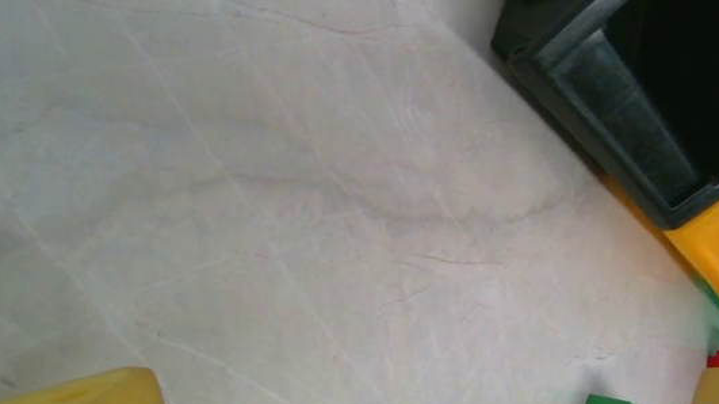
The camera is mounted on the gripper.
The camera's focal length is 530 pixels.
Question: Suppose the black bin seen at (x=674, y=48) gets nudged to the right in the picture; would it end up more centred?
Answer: no

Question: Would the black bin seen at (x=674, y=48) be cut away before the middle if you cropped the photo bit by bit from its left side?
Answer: no

